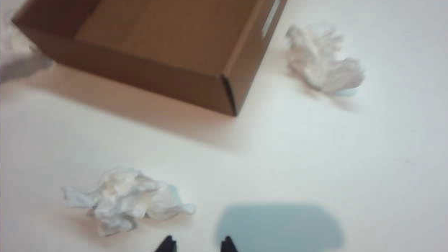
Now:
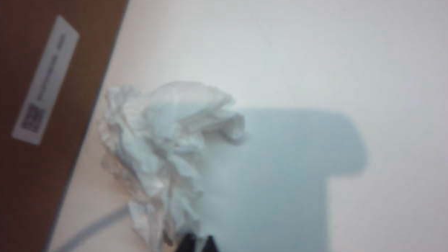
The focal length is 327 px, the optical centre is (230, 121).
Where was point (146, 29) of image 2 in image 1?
[298, 9]
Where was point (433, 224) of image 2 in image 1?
[429, 92]
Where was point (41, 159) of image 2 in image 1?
[262, 46]
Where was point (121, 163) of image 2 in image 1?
[297, 49]
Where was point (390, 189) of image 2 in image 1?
[410, 78]
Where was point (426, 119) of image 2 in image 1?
[430, 53]
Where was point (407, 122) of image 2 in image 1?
[421, 54]
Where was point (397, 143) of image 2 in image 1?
[416, 61]
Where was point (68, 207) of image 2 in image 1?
[260, 76]
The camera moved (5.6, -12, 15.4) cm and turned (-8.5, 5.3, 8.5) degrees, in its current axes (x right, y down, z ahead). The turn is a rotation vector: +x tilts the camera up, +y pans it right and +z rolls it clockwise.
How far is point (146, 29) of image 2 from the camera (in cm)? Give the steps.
In image 1: (298, 9)
Lens distortion: small
With the camera's turn undone = (298, 9) rotated by (8.5, -5.3, -8.5) degrees = (249, -54)
Disparity in x = 249 - 146 = 103 px
Pixels from centre = 249 - 230 = 19 px
Depth = (focal length · move right - pixels from centre · move ahead) / disparity = (327 · 5.6 - 19 · 15.4) / 103 = (1831.2 - 292.6) / 103 = 1538.6 / 103 = 14.9 cm
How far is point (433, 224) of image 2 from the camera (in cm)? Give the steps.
In image 1: (429, 92)
Lens distortion: small
With the camera's turn undone = (429, 92) rotated by (8.5, -5.3, -8.5) degrees = (385, 18)
Disparity in y = 18 - 224 = -206 px
Pixels from centre = 18 - 121 = -103 px
Depth = (focal length · move down - pixels from centre · move ahead) / disparity = (327 · (-12) - (-103) · 15.4) / (-206) = (-3924 - (-1586.2)) / (-206) = -2337.8 / (-206) = 11.3 cm
